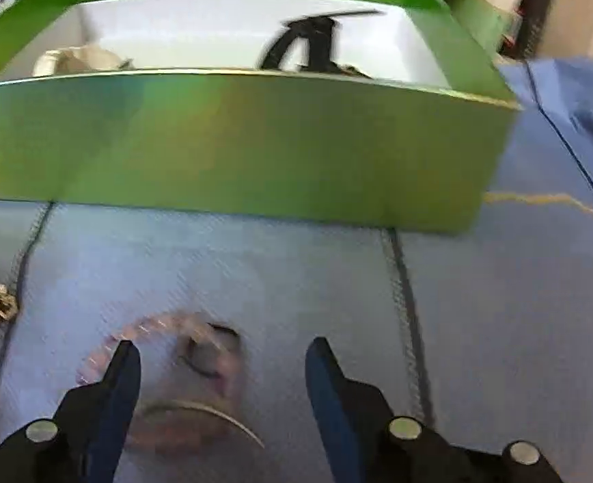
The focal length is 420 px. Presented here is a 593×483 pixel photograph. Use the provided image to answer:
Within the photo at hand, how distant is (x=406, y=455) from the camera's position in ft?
0.236

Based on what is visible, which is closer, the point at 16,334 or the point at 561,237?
the point at 16,334

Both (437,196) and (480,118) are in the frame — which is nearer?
(480,118)

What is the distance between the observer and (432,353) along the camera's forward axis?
0.155 meters

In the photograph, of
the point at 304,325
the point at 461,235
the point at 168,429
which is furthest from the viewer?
the point at 461,235

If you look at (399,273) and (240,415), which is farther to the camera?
(399,273)

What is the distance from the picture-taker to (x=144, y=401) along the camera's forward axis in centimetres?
13.3

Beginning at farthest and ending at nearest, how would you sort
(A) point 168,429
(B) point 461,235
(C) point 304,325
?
1. (B) point 461,235
2. (C) point 304,325
3. (A) point 168,429

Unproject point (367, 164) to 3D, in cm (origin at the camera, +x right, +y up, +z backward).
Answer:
(2.8, 3.0, -16.1)

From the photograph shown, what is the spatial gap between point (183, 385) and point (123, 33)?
0.976 feet

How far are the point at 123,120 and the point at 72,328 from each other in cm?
8.5

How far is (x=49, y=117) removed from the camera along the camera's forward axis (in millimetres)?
142

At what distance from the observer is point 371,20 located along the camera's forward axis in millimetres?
298

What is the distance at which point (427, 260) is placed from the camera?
18.2cm

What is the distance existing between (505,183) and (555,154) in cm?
7.1

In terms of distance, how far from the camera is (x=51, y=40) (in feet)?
0.837

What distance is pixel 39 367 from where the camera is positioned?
0.135 m

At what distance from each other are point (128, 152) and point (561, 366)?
0.676 ft

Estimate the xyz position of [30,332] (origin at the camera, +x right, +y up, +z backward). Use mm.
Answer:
(-107, -38, -143)

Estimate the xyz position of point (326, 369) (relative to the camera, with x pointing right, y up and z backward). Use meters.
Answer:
(0.008, -0.032, -0.102)

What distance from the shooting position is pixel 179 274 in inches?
6.59

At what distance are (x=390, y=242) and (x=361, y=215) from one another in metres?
0.018

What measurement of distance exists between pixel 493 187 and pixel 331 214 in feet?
0.338
